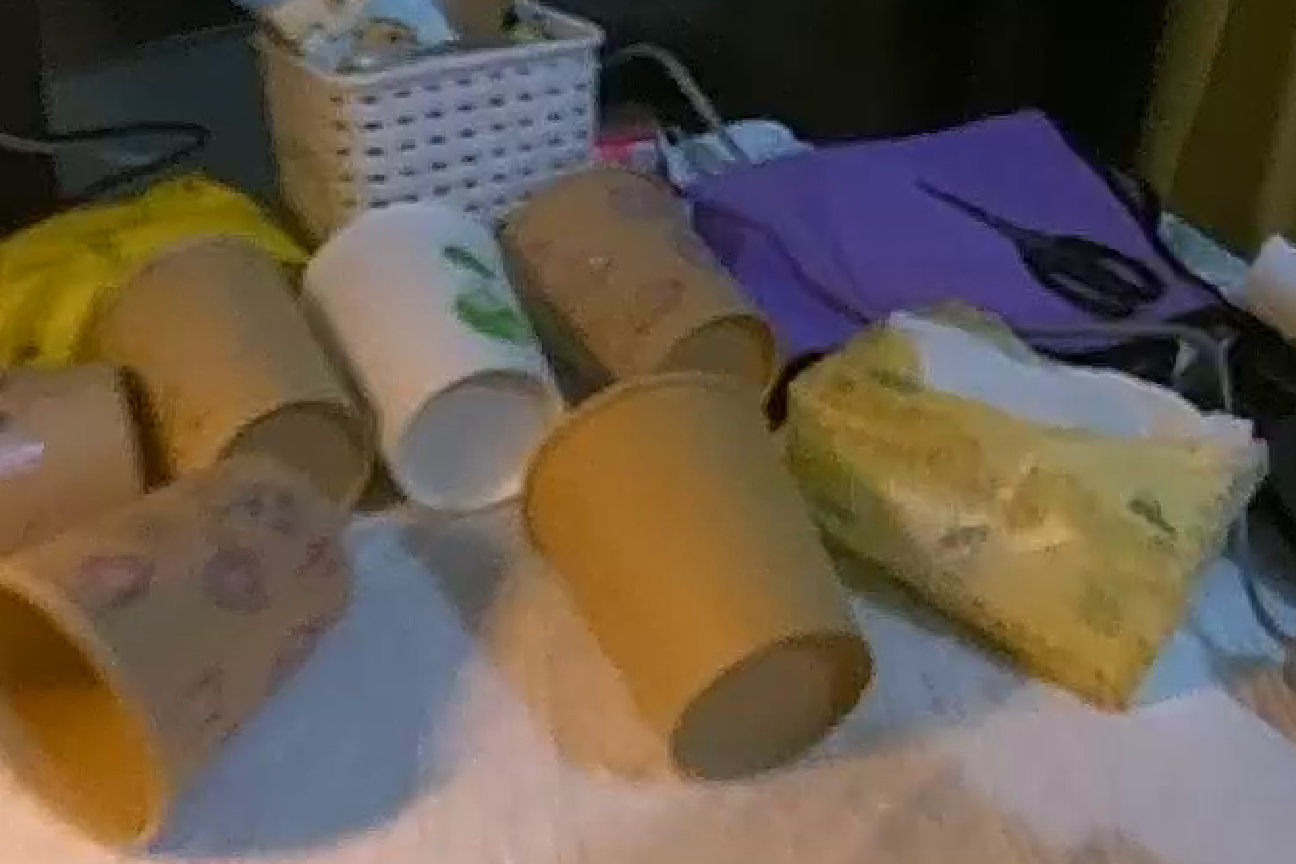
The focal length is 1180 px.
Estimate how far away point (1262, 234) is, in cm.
78.7
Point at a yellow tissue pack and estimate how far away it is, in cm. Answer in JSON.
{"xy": [1057, 506], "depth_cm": 27.3}
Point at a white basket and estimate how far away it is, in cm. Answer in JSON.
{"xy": [467, 132], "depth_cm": 37.3}
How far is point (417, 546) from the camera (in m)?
0.346
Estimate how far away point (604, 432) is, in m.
0.280
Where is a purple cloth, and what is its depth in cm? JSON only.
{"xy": [1003, 218], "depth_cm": 43.9}
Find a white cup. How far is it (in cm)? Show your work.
Location: (413, 297)
Edges: (364, 391), (523, 312)
Span in the image = sqrt((523 - 364)^2 + (391 - 312)^2) = 178 px
Real span ≈ 5.2 cm
Distance from the camera = focal length * real span / span in the image = 1180 * 5.2 / 178 = 34.5 cm
